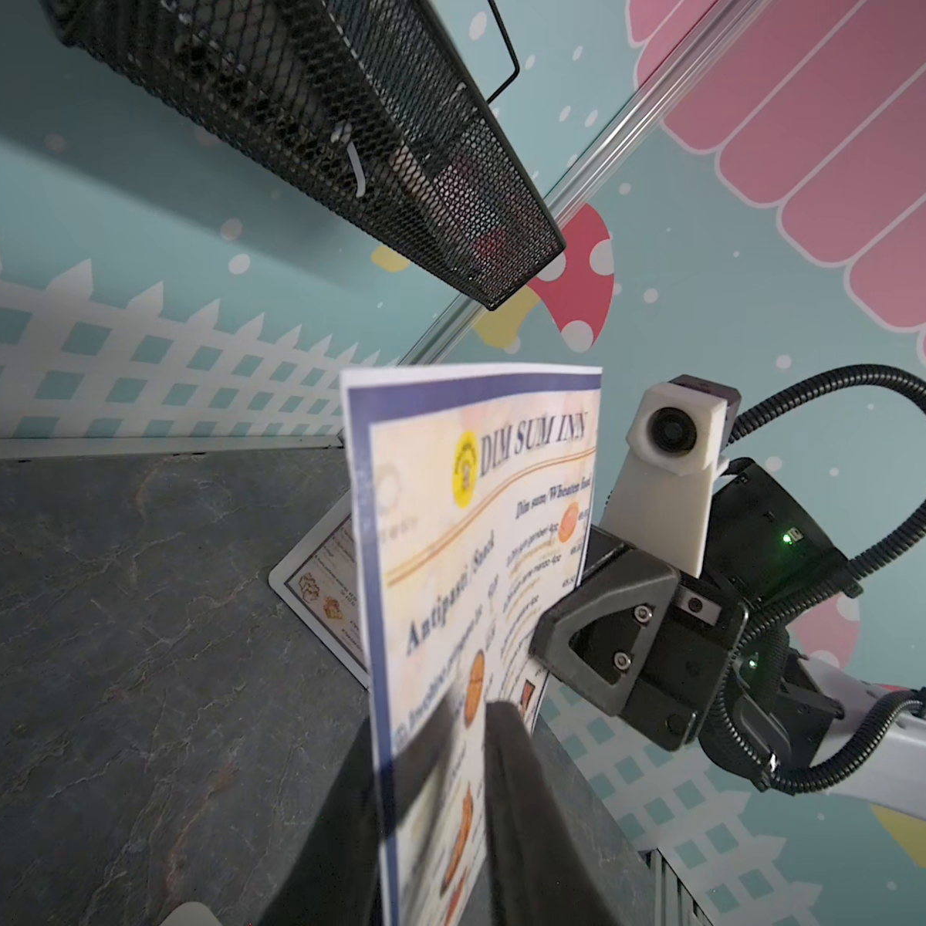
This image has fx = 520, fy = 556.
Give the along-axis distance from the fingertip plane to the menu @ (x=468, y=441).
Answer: 0.016 metres
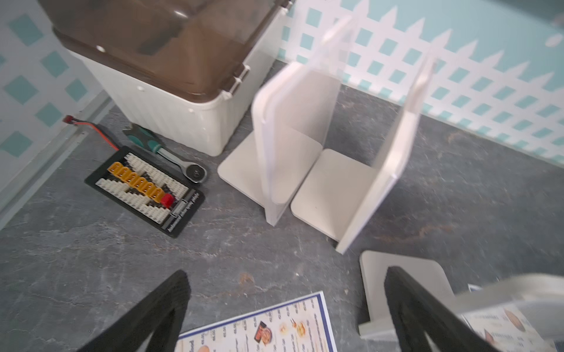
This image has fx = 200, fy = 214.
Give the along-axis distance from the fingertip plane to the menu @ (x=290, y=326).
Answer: 0.081 metres
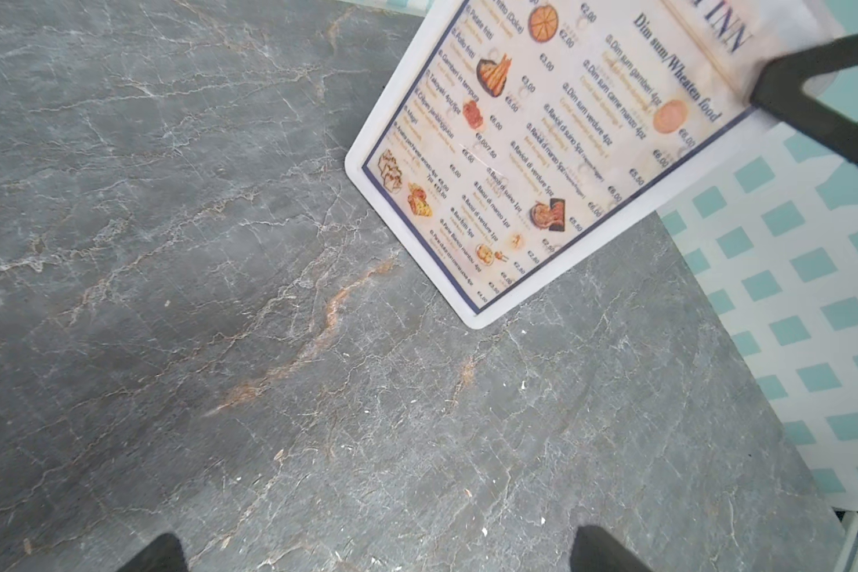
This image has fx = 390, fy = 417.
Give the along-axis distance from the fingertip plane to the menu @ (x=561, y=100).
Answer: 0.189 metres
